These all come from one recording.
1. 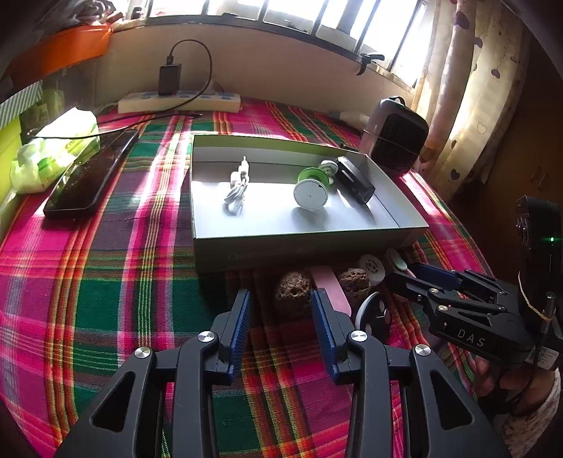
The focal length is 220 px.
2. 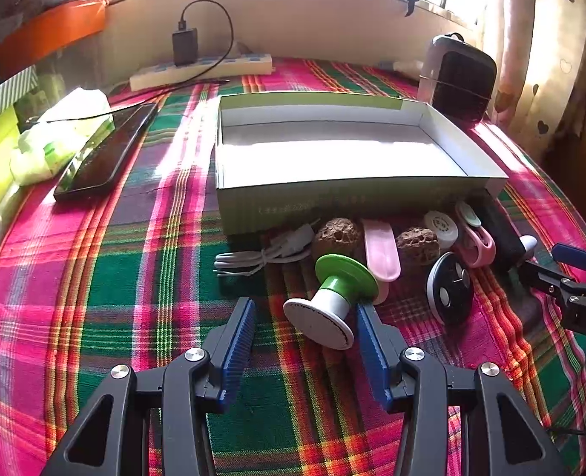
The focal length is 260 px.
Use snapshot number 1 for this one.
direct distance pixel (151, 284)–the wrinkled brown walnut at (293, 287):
3.7 inches
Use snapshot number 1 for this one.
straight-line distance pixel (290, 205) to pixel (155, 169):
6.0 inches
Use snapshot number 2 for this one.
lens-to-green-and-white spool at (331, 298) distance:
4.2 inches
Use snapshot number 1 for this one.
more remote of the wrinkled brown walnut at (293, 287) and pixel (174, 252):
pixel (174, 252)
